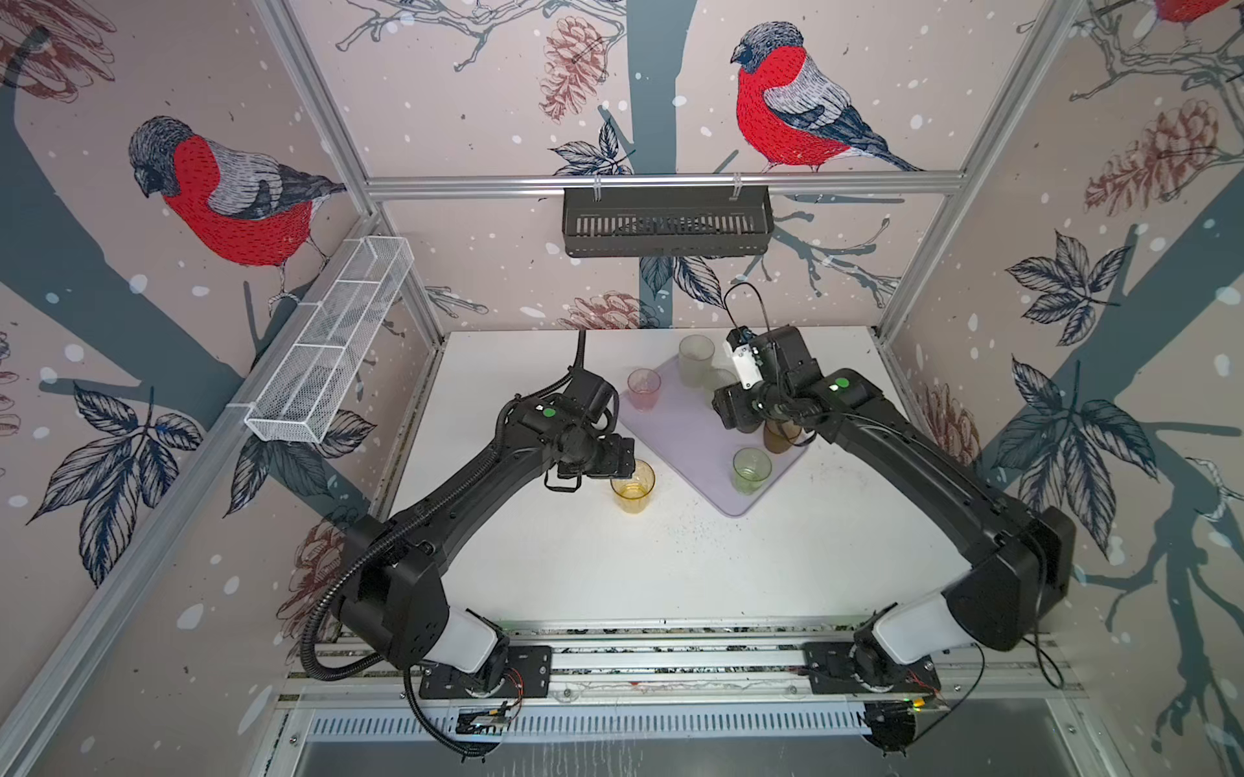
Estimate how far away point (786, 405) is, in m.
0.593
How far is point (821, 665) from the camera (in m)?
0.741
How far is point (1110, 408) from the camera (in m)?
0.655
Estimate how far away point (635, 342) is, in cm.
125.5
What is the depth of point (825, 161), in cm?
94.0
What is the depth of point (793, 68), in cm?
81.9
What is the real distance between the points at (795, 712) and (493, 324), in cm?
104.2
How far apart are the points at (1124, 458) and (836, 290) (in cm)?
65.0
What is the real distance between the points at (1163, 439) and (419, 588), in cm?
87.3
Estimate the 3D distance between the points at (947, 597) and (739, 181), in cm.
75.7
